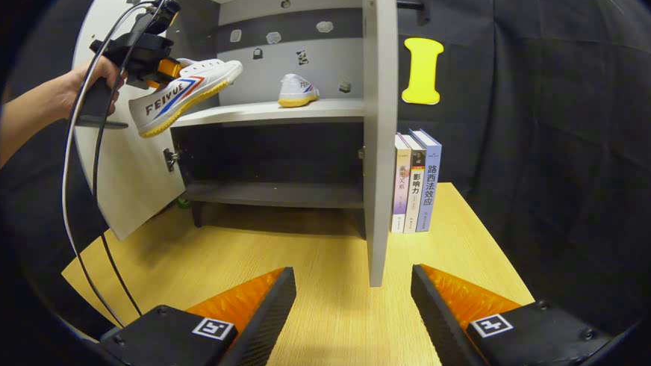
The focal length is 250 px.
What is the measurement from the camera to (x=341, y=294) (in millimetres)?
400

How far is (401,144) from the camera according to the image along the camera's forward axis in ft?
1.740

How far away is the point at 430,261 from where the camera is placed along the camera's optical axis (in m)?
0.448

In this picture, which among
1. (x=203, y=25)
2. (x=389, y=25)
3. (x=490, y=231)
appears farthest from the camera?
(x=490, y=231)

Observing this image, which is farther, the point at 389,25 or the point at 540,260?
the point at 540,260

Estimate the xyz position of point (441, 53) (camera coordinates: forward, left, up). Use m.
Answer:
(0.714, -0.441, 0.566)

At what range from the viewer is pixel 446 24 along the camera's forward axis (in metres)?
0.652

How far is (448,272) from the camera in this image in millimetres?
408

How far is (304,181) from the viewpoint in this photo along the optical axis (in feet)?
1.905

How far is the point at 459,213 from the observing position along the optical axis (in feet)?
1.960

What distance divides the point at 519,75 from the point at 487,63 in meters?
0.180

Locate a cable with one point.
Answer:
[95, 171]

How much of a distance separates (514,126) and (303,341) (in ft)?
3.397

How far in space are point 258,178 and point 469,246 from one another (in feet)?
1.822

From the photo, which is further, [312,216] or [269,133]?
[269,133]

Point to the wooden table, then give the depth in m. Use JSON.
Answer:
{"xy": [334, 323], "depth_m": 0.337}

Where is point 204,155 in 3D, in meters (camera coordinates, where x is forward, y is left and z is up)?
(0.662, 0.372, 0.087)

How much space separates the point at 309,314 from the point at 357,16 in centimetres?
83.3

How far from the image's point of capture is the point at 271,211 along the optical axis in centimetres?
68.1
